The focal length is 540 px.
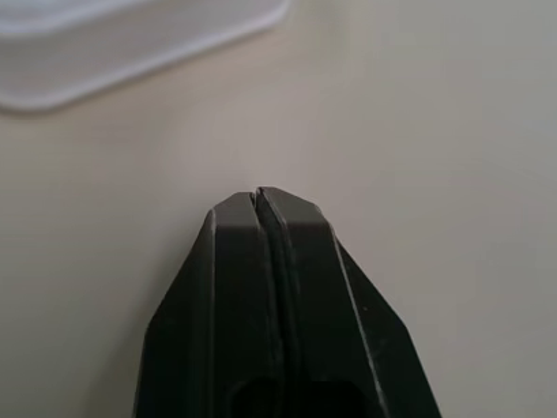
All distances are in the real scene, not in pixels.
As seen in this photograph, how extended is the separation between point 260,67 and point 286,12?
0.01 m

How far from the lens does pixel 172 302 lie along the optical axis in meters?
0.07

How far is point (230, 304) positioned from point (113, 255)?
0.123 feet

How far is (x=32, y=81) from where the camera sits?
0.09m

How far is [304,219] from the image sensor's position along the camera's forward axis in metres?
0.08

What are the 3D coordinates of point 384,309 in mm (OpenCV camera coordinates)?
(13, 12, 67)

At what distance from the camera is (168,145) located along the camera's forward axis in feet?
0.34

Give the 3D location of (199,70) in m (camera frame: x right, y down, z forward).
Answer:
(-0.017, -0.030, 0.113)

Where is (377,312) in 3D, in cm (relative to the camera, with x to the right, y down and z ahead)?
(1.2, 1.2, 6.6)

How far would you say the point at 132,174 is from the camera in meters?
0.10

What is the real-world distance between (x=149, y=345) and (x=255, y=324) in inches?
0.48

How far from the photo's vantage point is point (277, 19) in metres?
0.12

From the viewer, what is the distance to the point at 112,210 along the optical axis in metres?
0.10

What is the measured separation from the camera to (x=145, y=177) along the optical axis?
0.10 meters

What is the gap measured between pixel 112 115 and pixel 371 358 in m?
0.07

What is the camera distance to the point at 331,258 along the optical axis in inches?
2.77
